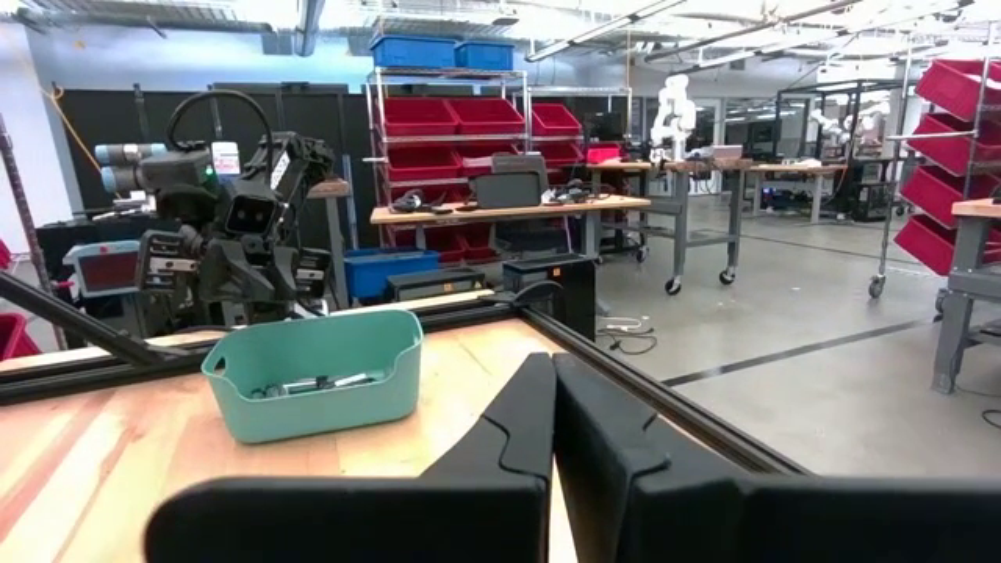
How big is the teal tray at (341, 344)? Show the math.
Physical size ≈ 18.7 cm
Opposite edges: (213, 391), (420, 356)
Apparent size = √((420 - 213)² + (391 - 356)²) = 210 px
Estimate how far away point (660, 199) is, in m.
3.61
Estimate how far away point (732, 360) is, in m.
2.61
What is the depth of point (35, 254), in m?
1.45
